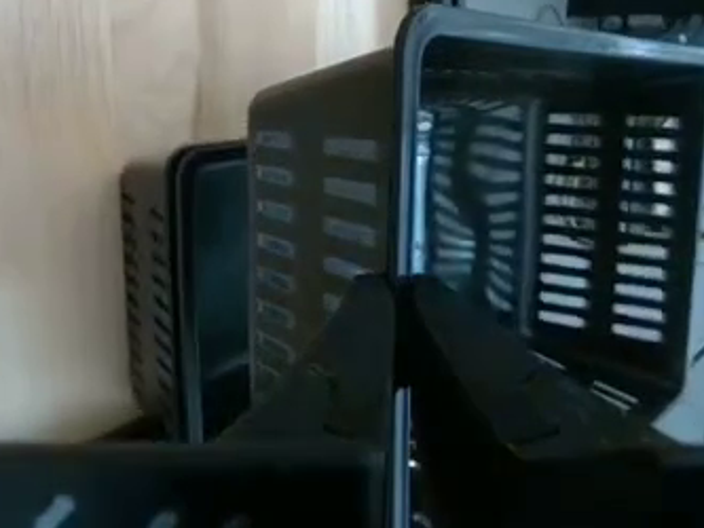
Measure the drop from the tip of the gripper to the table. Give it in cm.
14.3
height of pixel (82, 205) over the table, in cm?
0.0
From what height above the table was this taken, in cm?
20.7
